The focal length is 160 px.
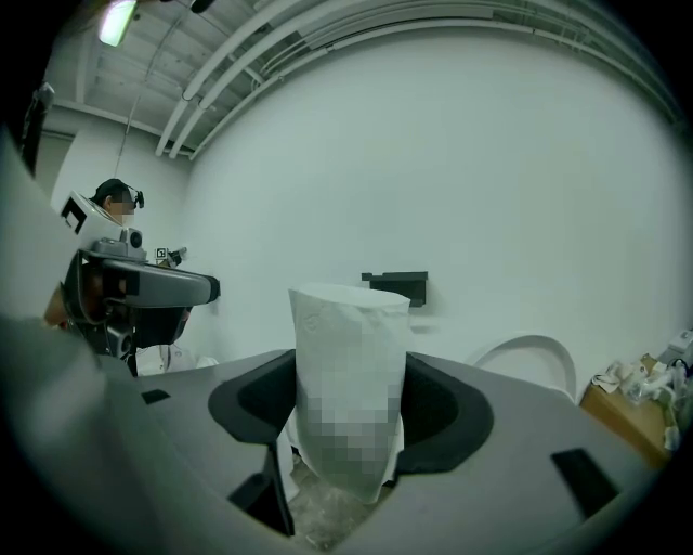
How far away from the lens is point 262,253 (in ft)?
2.25

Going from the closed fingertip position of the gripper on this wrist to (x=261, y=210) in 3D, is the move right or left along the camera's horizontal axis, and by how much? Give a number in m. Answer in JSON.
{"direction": "left", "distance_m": 0.403}

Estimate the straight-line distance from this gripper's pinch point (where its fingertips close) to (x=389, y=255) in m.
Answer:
0.40

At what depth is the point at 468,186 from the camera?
379mm

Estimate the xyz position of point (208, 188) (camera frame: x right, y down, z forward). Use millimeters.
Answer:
(-1125, -705, 986)

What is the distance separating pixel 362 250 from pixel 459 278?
295mm

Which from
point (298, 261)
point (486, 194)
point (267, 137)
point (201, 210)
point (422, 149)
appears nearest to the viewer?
point (486, 194)

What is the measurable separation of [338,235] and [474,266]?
0.42 metres

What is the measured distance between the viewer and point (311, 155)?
584 millimetres

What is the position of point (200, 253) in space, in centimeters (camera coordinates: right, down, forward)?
(-112.3, -17.1, 99.5)

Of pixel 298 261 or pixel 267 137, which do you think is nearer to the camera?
pixel 298 261

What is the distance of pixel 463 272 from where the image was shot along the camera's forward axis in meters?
0.39

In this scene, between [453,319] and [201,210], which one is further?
[201,210]

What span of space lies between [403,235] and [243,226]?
78.4cm

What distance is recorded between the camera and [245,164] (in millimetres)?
778

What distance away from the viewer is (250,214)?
72.8cm

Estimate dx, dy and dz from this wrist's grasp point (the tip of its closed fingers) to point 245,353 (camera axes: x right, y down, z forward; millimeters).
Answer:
(-566, 384, 667)

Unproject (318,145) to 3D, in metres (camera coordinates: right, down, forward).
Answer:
(-0.121, -0.538, 0.570)

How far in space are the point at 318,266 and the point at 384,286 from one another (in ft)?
0.81

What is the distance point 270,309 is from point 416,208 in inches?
26.88

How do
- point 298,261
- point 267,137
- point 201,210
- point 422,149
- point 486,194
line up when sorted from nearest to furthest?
point 486,194
point 422,149
point 298,261
point 267,137
point 201,210

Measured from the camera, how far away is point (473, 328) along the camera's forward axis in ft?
1.25

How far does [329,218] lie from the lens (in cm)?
55.0

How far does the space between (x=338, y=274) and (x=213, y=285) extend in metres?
0.88

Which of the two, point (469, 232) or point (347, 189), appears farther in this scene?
point (347, 189)

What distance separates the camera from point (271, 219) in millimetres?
666

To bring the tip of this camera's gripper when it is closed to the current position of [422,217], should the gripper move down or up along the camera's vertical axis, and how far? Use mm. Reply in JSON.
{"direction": "up", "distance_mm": 221}
